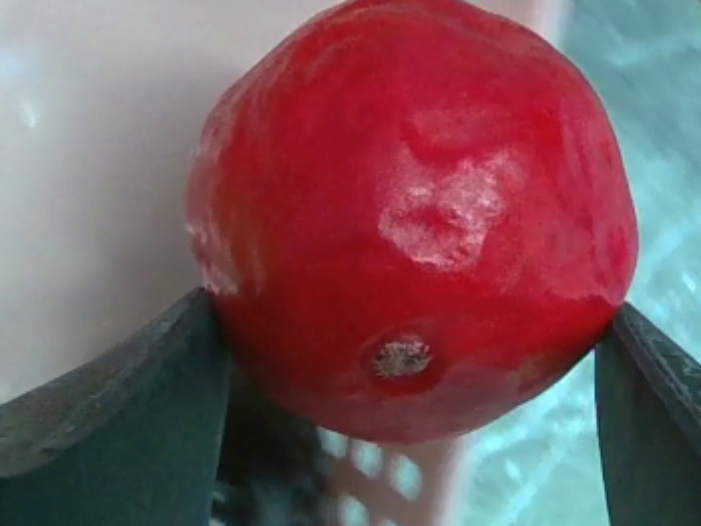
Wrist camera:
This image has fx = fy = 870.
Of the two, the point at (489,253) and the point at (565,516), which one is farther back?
the point at (565,516)
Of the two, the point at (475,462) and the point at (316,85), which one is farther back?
the point at (475,462)
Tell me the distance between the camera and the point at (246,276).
12.3 centimetres
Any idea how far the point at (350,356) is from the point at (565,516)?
24.1 centimetres
